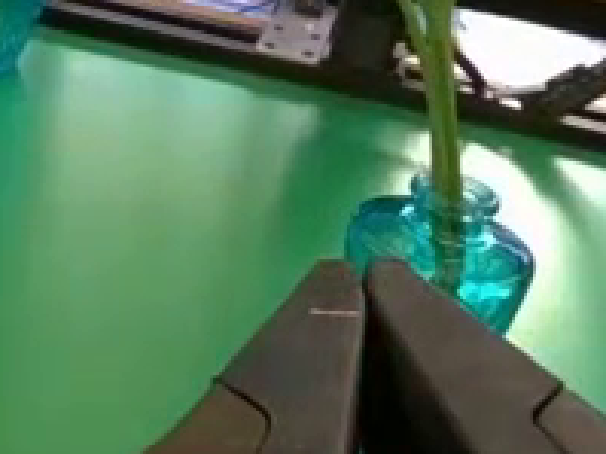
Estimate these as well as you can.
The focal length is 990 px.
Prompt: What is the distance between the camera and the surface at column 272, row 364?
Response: About 7.6 cm

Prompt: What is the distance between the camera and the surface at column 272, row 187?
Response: About 59.1 cm

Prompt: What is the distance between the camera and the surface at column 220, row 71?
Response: About 76.6 cm

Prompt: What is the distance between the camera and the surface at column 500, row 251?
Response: About 35.2 cm

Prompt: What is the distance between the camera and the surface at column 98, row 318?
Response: About 43.3 cm

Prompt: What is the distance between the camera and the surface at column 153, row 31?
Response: About 78.1 cm

